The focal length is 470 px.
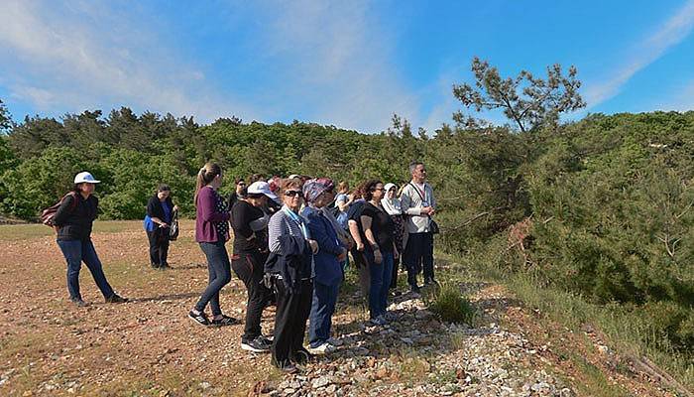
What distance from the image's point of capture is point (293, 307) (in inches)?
150

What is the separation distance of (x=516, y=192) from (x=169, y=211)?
11303mm

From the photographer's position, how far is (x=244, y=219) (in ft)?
13.9

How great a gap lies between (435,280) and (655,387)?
9.93ft

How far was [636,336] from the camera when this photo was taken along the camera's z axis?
605 centimetres

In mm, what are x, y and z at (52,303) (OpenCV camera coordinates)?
(-3866, 1371, 6195)

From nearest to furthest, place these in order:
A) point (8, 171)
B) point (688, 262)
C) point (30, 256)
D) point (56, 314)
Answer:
point (56, 314), point (688, 262), point (30, 256), point (8, 171)

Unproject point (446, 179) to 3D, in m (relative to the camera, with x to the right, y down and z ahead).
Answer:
(3.58, -0.69, 16.97)

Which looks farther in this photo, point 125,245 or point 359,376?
point 125,245

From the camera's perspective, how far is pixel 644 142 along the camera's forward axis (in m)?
22.5

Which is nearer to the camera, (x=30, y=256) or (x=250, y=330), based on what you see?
(x=250, y=330)

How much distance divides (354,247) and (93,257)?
3.42 m

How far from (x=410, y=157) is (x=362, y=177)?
757 centimetres

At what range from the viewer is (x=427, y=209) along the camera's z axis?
20.2 ft

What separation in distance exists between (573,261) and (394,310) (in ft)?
17.0

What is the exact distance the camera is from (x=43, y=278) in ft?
26.2

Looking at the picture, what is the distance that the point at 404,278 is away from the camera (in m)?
7.28

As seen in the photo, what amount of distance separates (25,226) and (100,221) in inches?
237

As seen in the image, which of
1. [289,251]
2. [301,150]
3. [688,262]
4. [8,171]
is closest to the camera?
[289,251]

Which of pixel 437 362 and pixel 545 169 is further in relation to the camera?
pixel 545 169

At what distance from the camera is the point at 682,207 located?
8.06 metres

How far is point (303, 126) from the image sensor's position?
69.2 metres

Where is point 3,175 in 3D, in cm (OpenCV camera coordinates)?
(-2131, -145, 2933)
